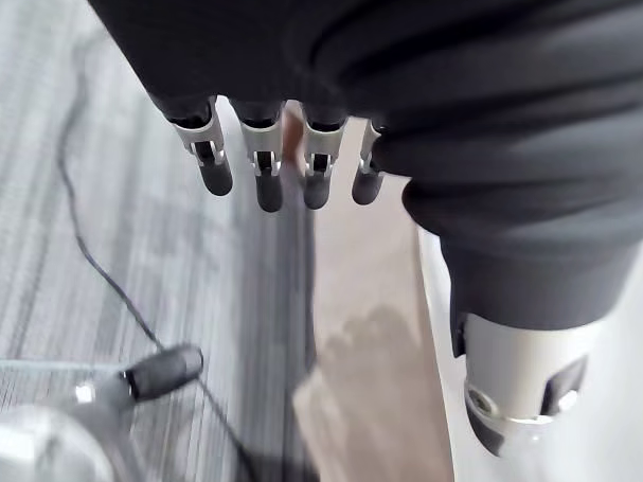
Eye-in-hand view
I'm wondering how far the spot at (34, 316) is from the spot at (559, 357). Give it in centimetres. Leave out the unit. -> 69
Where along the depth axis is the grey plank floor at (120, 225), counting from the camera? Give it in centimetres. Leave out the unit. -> 61
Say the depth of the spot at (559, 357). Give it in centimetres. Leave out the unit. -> 6
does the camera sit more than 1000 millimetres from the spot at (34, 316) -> no
